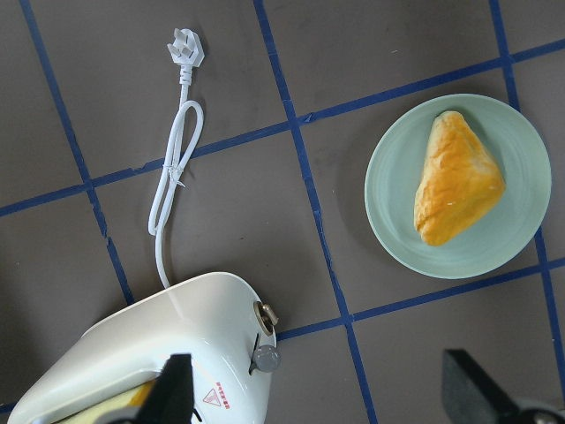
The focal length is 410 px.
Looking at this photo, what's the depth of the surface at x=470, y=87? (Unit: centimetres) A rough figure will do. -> 44
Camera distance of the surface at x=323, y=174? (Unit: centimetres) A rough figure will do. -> 46
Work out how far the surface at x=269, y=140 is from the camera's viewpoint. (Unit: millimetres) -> 459
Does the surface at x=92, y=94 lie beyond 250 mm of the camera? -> Yes.
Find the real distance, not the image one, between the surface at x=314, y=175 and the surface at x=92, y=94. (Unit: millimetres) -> 263
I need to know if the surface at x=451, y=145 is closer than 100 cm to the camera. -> Yes.
